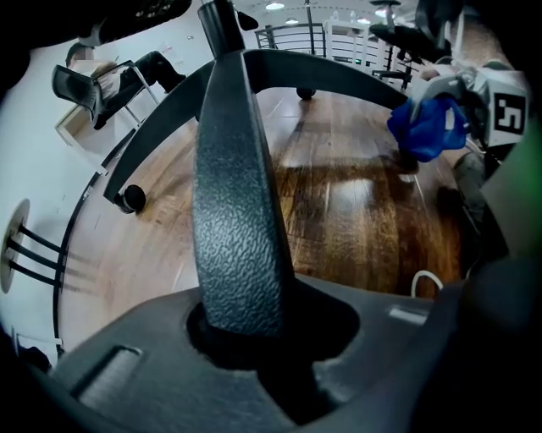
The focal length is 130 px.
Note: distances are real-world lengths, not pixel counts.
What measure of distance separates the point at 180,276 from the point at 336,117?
1.519 ft

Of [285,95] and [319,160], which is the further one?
[285,95]

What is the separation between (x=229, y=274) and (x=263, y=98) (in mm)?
592

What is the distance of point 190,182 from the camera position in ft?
0.746

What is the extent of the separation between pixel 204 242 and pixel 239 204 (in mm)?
27

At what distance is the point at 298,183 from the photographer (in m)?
0.181

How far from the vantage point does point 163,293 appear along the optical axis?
0.134 meters

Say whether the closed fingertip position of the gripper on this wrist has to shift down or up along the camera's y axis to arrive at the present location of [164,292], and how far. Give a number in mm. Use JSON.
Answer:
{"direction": "down", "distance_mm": 61}

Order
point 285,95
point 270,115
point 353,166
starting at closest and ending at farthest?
point 353,166 → point 270,115 → point 285,95

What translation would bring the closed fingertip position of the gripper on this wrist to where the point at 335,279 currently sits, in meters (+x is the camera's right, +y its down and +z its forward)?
(0.062, 0.017, 0.006)

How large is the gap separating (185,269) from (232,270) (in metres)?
0.141

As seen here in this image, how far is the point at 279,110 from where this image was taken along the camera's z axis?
31.6 centimetres

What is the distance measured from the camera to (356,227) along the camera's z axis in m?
0.137

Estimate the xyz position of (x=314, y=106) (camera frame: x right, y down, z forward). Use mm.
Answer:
(136, -316, 303)

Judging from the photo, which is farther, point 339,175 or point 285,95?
point 285,95

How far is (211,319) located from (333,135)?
320mm

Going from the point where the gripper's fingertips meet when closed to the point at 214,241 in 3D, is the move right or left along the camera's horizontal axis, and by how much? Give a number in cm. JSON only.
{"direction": "left", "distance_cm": 3.5}

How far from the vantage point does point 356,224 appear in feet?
0.455

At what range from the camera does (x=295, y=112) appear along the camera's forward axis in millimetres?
299

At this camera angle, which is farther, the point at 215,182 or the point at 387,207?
the point at 387,207

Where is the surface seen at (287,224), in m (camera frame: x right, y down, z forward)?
(0.023, 0.015, 0.155)

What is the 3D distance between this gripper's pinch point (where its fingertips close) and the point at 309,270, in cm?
4.0

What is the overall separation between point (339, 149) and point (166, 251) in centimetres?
34.3

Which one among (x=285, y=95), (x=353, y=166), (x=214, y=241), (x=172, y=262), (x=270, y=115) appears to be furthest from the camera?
(x=285, y=95)

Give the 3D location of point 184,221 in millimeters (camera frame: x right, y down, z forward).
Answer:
(-137, 15, 185)

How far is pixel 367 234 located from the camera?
13.0 cm

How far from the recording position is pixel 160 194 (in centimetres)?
23.1
